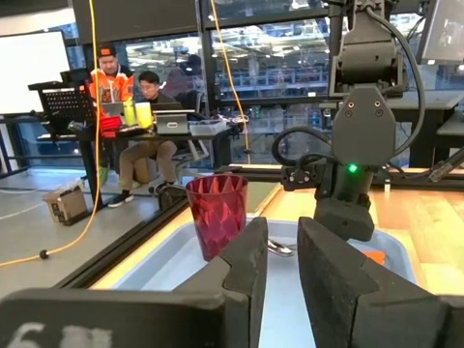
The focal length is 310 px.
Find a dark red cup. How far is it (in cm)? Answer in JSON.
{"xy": [226, 223], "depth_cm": 44.3}
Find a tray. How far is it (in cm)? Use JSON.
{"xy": [173, 262], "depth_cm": 45.8}
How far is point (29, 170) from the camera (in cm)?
455.1
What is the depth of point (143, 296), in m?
0.035
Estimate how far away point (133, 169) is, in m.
2.962
